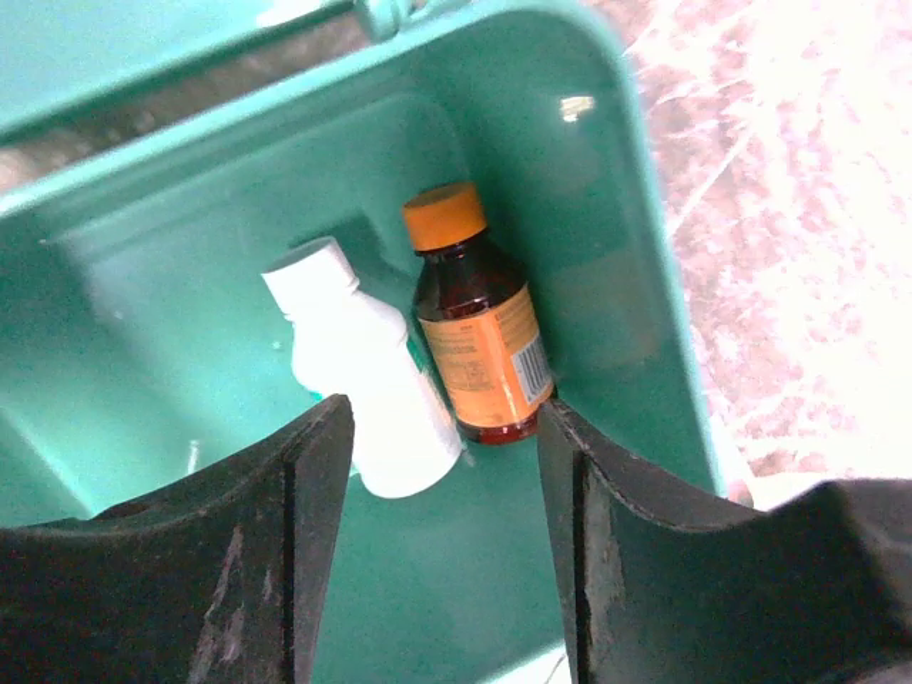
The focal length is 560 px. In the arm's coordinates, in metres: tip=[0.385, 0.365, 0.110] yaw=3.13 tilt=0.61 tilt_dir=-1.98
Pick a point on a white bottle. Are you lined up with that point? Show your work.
White bottle: pixel (349, 352)
Going straight down, the gripper lands at: (411, 324)
Gap right in the picture ≈ -0.025 m
Gap up in the picture ≈ -0.003 m
Picture right, in the arm's axes = (cos(yaw), sin(yaw)) = (cos(3.13), sin(3.13)) = (-1.000, 0.012)
Picture up, in the arm's axes = (-sin(yaw), cos(yaw)) = (-0.012, -1.000)
Move = gap right × picture right + gap up × picture up = -0.025 × (-1.000, 0.012) + (-0.003) × (-0.012, -1.000) = (0.025, 0.003) m
Target = tip + move = (0.385, 0.365) + (0.025, 0.003) = (0.410, 0.368) m
Length of the move = √(0.025² + 0.003²) = 0.025 m
Lined up (within 0.02 m)? 0.025 ≥ 0.02, so no
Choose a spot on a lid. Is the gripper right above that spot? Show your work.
Lid: pixel (445, 214)
Going straight down, the gripper lands at: (411, 324)
Gap right in the picture ≈ 0.012 m
Gap up in the picture ≈ 0.042 m
Picture right, in the arm's axes = (cos(yaw), sin(yaw)) = (cos(3.13), sin(3.13)) = (-1.000, 0.012)
Picture up, in the arm's axes = (-sin(yaw), cos(yaw)) = (-0.012, -1.000)
Move = gap right × picture right + gap up × picture up = 0.012 × (-1.000, 0.012) + 0.042 × (-0.012, -1.000) = (-0.013, -0.042) m
Target = tip + move = (0.385, 0.365) + (-0.013, -0.042) = (0.372, 0.323) m
Length of the move = √((-0.013)² + (-0.042)²) = 0.044 m
Lined up (within 0.02 m)? 0.044 ≥ 0.02, so no
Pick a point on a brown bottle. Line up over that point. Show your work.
Brown bottle: pixel (473, 305)
Going straight down, the gripper lands at: (411, 324)
Gap right in the picture ≈ 0.020 m
Gap up in the picture ≈ 0.010 m
Picture right, in the arm's axes = (cos(yaw), sin(yaw)) = (cos(3.13), sin(3.13)) = (-1.000, 0.012)
Picture up, in the arm's axes = (-sin(yaw), cos(yaw)) = (-0.012, -1.000)
Move = gap right × picture right + gap up × picture up = 0.020 × (-1.000, 0.012) + 0.010 × (-0.012, -1.000) = (-0.020, -0.010) m
Target = tip + move = (0.385, 0.365) + (-0.020, -0.010) = (0.365, 0.355) m
Length of the move = √((-0.020)² + (-0.010)²) = 0.022 m
Lined up already (within 0.02 m)? 0.022 ≥ 0.02, so no
